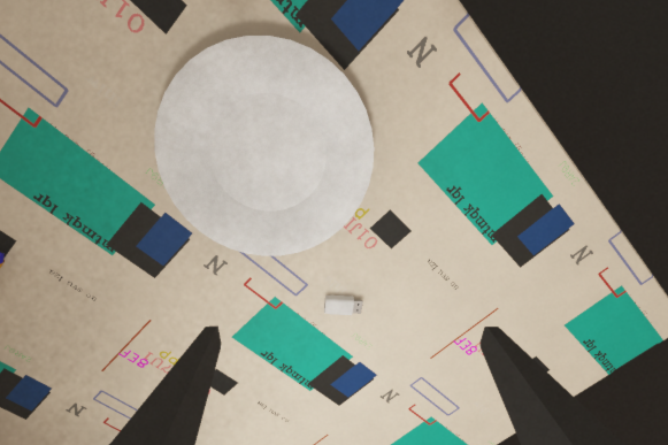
The jaws are nearer to one of the point at (338,440) and the plate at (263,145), namely the plate.
Viewed through the wrist-mounted camera, the point at (448,91) is displaced vertically from the gripper's boresight by 5.1 cm up.
Laterally, the point at (448,91) lies away from the gripper tips by 8.7 cm right.
Taken left-right from the claw, the point at (658,285) is located 32.5 cm right.
Distance from the fingertips to the plug: 21.9 cm.
